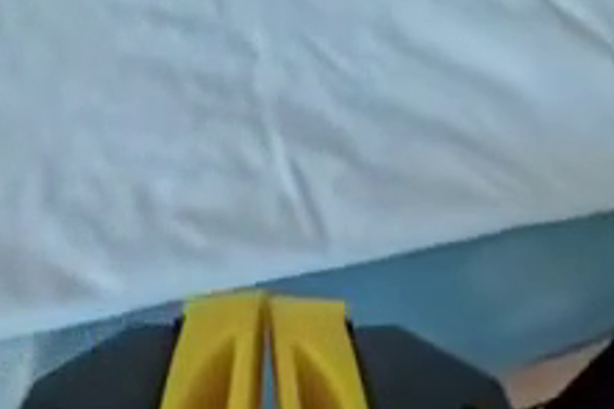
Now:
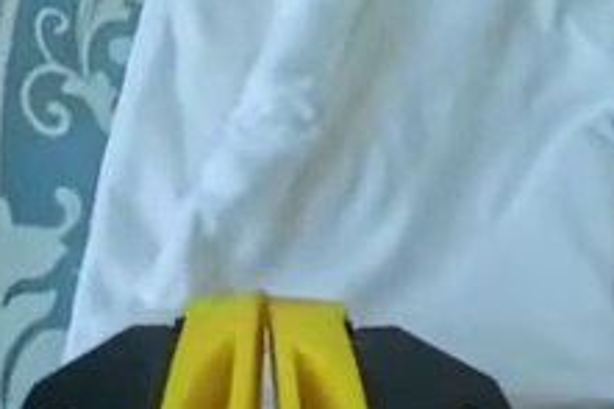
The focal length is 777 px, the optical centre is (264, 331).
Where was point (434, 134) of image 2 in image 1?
out of view
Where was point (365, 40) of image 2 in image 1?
out of view
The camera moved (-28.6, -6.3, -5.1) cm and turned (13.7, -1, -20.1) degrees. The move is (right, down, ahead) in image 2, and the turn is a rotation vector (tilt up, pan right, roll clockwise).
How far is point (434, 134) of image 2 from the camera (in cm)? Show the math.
Match in image 1: out of view, so can't triangulate
Depth by eye: about 53.7 cm
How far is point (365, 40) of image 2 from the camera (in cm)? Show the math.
Match in image 1: out of view, so can't triangulate
Depth by eye: about 52.7 cm
